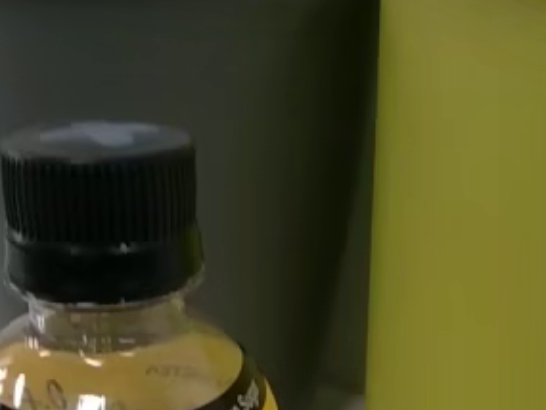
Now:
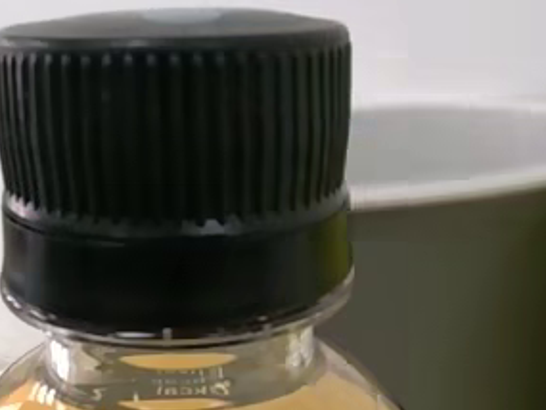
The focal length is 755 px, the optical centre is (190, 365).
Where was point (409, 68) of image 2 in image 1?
out of view
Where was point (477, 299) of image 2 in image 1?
[259, 81]
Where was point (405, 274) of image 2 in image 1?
[194, 48]
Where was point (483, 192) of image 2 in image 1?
out of view
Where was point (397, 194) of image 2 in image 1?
out of view
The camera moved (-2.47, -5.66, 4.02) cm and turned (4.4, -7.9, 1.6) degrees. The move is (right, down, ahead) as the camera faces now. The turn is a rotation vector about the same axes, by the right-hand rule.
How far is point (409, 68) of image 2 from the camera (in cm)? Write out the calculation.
In image 1: out of view, so can't triangulate
Estimated depth ≈ 34.8 cm
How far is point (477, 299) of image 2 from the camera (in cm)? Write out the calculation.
In image 1: (259, 81)
Lens distortion: small
With the camera's turn undone = (259, 81) rotated by (-4.4, 7.9, -1.6) degrees = (356, 137)
Parallax in y = 137 − 299 = -162 px
Pixels from centre = 137 − 365 = -228 px
Depth = (focal length × move down − pixels from centre × move ahead) ÷ parallax = (755 × (-5.66) − (-228) × 4.02) ÷ (-162) = (-4273.3 − (-916.56)) ÷ (-162) = -3356.74 ÷ (-162) = 20.7 cm
